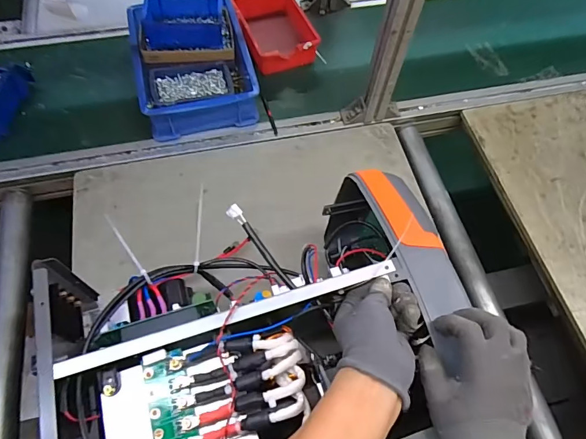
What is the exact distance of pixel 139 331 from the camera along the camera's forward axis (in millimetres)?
438

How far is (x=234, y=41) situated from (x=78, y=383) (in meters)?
0.650

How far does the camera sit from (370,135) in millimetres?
794

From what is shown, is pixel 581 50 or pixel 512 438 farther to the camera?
pixel 581 50

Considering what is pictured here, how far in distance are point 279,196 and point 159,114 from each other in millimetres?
252

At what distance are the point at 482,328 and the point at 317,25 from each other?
0.799 meters

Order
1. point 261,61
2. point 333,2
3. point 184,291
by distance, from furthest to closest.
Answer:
1. point 333,2
2. point 261,61
3. point 184,291

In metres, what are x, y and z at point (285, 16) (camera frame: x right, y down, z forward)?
(-0.018, -0.466, 0.942)

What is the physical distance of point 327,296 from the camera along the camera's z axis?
1.515 ft

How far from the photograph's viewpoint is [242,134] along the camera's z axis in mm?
792

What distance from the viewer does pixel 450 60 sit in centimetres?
90.3

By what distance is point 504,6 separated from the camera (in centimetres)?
102.0

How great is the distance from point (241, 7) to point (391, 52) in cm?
41.4

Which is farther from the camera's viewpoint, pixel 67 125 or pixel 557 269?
pixel 67 125

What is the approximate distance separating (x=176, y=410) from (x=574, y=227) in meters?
0.709

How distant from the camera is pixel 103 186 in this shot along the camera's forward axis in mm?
716

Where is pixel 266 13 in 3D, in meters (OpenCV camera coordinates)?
(-0.060, -0.466, 0.929)

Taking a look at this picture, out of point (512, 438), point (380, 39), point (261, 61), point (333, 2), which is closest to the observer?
point (512, 438)

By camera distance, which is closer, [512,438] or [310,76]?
[512,438]

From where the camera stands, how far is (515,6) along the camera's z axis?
40.46 inches

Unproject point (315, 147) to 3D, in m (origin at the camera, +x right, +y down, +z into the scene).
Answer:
(0.043, -0.138, 0.790)

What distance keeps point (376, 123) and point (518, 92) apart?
0.327 m

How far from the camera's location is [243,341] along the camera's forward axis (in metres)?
0.424
